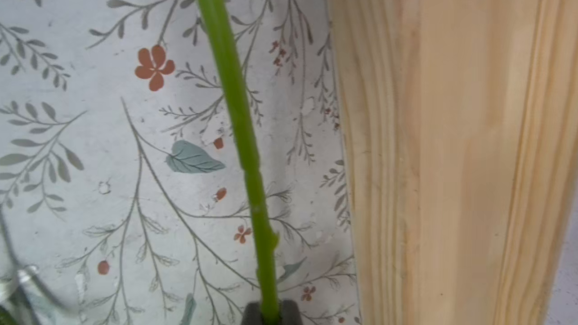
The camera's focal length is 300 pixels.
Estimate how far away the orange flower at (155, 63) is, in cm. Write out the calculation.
Actual size: about 1.6 cm
Endpoints: (141, 78), (165, 54)
Size in the image = sqrt((165 - 141)^2 + (78 - 54)^2) = 34 px
Distance = focal length * actual size / size in the image = 300 * 1.6 / 34 = 14.1 cm
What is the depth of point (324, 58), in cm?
18.7
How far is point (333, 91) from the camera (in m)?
0.20
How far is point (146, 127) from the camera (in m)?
0.15
